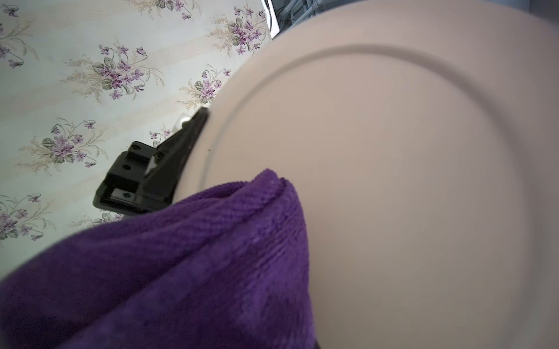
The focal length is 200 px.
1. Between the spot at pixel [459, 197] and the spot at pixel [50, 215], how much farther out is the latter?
about 44.0cm
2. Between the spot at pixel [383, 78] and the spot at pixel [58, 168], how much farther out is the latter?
about 40.4cm
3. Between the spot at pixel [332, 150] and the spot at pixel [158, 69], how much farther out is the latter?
about 44.5cm
